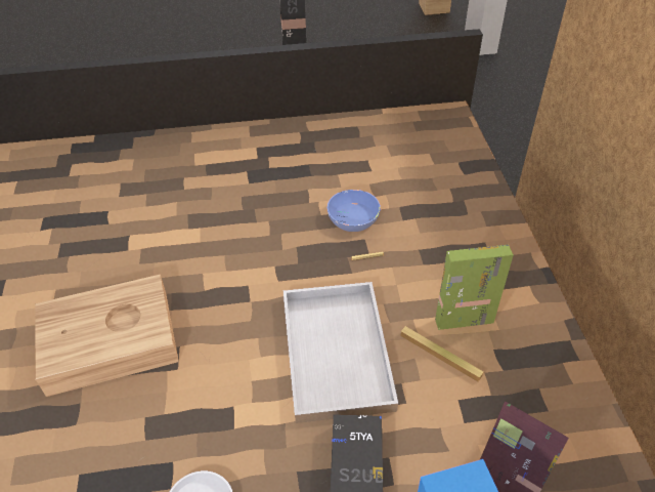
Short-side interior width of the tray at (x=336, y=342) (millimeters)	113 millimetres
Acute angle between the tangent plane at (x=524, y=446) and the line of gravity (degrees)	16 deg
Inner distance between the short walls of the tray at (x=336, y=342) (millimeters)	178 millimetres
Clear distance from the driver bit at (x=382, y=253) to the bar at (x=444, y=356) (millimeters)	133 millimetres
